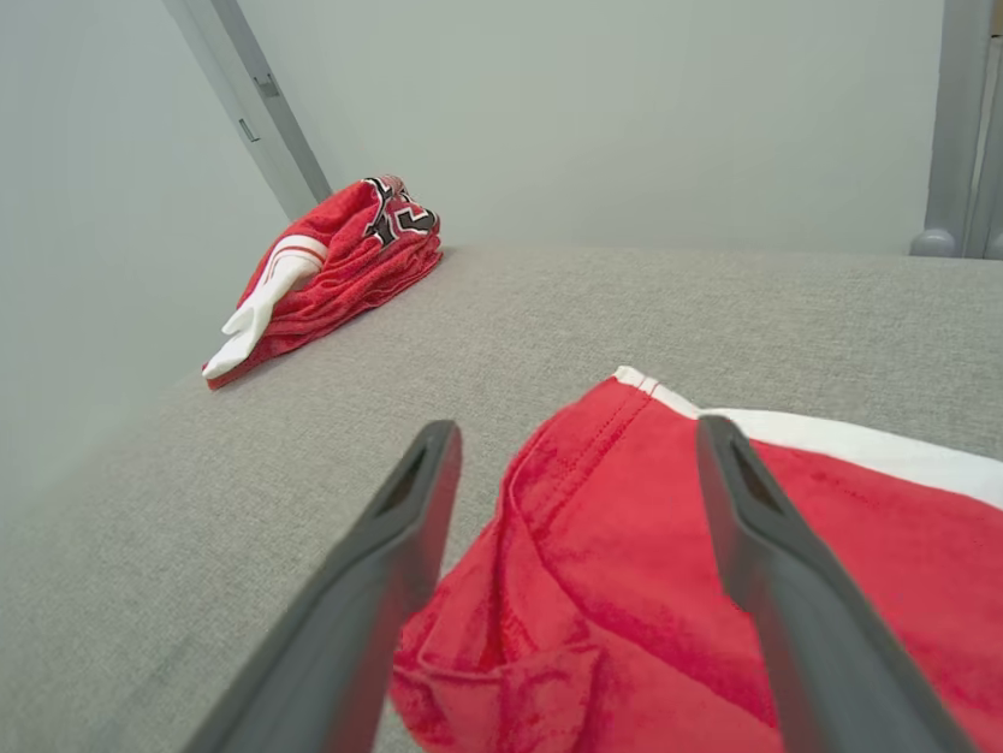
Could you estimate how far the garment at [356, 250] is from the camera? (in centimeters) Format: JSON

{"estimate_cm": 45.8}

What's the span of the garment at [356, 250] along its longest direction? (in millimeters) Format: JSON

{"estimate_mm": 185}

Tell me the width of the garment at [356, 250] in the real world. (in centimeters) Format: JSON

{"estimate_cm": 7.7}

